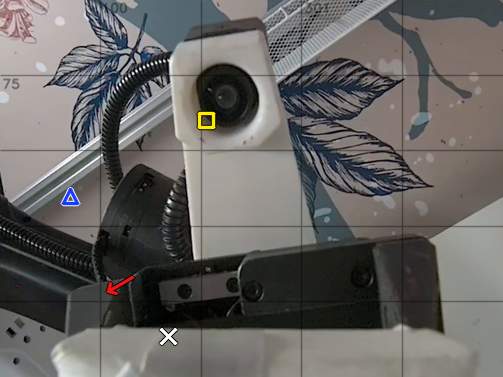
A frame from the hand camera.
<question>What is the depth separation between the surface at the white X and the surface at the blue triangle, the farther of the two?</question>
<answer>64.2cm farther.</answer>
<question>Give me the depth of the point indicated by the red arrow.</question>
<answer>Looks like 16.0cm.</answer>
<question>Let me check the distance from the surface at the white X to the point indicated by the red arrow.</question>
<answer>Just about 8.7cm.</answer>
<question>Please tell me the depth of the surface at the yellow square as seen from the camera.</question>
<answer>The camera is 16.9cm from the surface at the yellow square.</answer>
